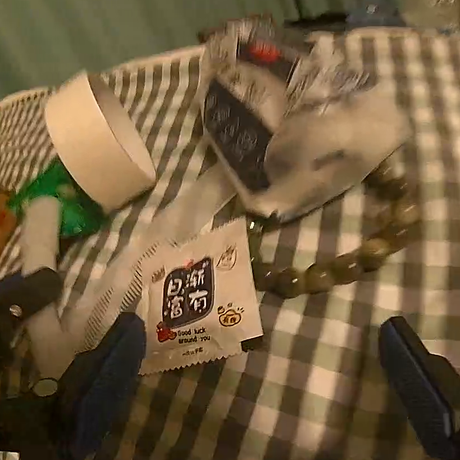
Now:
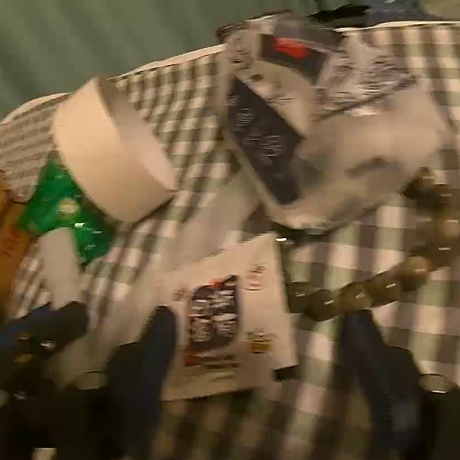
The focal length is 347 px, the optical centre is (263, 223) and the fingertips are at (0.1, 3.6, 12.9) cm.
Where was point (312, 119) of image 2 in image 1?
[282, 116]
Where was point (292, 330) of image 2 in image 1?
[260, 305]
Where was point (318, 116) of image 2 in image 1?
[287, 114]
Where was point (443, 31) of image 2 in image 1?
[411, 39]
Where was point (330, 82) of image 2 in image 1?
[299, 83]
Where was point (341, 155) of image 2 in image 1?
[307, 149]
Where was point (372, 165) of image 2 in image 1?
[335, 157]
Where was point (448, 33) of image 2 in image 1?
[415, 41]
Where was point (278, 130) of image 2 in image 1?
[252, 126]
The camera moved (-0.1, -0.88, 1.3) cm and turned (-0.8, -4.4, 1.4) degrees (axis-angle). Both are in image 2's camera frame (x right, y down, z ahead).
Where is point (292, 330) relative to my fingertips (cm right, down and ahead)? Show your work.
Same point in image 1: (260, 305)
Lens distortion: too large to triangulate
Estimated depth ≈ 12.7 cm
Right of the camera ≈ 1.1 cm
Down from the camera ≈ 4.1 cm
From the fingertips = (right, down, depth) - fingertips = (1.1, 4.1, 12.7) - (0.1, 3.6, 12.9) = (1.0, 0.5, -0.2) cm
Between the fingers? yes
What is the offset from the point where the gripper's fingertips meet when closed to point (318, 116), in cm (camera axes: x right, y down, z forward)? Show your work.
Same point in image 1: (287, 114)
Lens distortion: too large to triangulate
Estimated depth ≈ 12.3 cm
Right of the camera = (x - centre x) · depth / focal length = (318 - 263) · 12.3 / 347 = 1.9 cm
Down from the camera = (y - centre y) · depth / focal length = (116 - 223) · 12.3 / 347 = -3.8 cm
From the fingertips = (right, down, depth) - fingertips = (1.9, -3.8, 12.3) - (0.1, 3.6, 12.9) = (1.8, -7.4, -0.6) cm
Between the fingers? no
